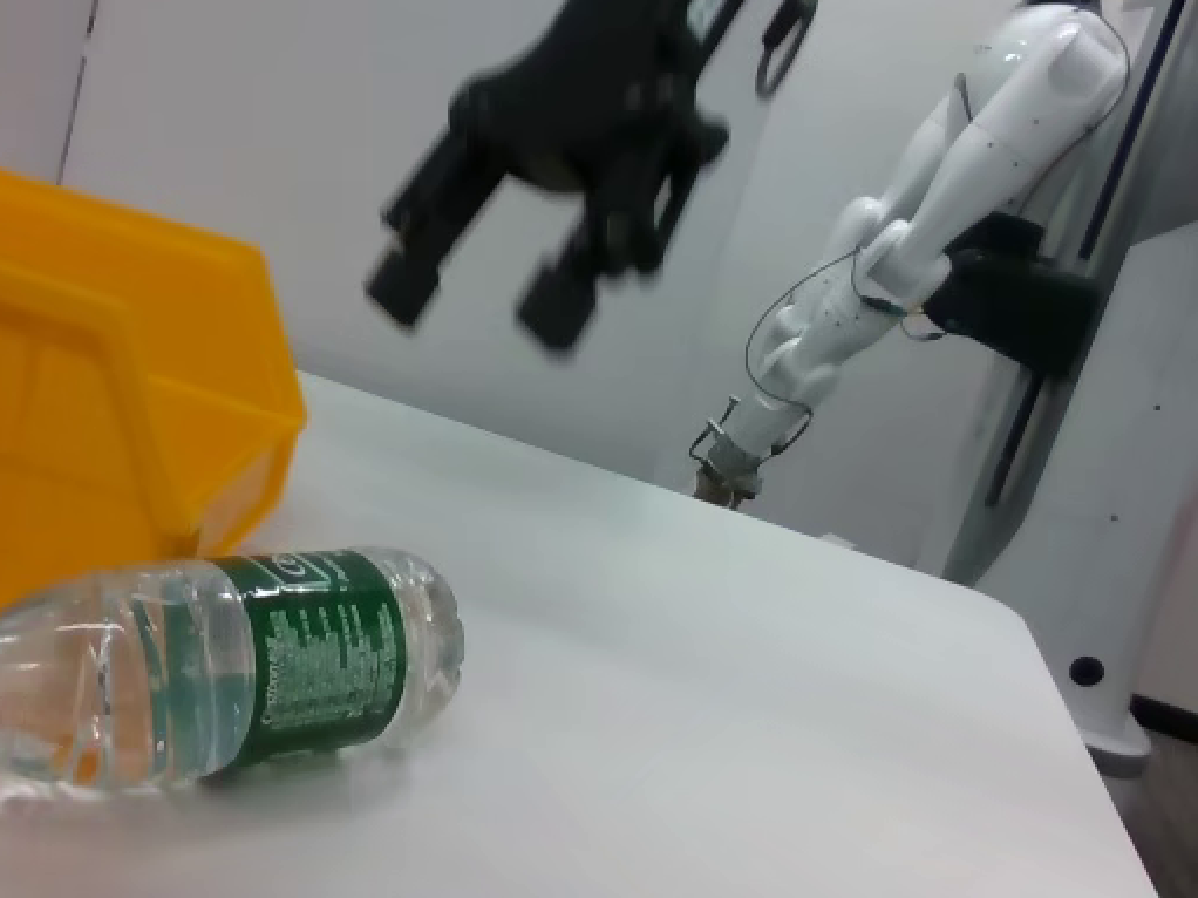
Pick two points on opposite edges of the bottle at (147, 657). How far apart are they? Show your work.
Real size ≈ 5.6 cm
Opposite edges: (136, 571), (165, 782)
Size in the image = √((165 - 136)² + (782 - 571)²) = 213 px
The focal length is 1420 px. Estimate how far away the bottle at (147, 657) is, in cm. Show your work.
Distance from the camera = focal length · real size / size in the image = 1420 · 5.6 / 213 = 37.3 cm
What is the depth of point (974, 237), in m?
1.975
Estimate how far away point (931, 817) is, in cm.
51.0
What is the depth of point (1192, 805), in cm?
224.8
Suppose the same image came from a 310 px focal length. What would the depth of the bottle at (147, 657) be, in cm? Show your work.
Distance from the camera = focal length · real size / size in the image = 310 · 5.6 / 213 = 8.2 cm
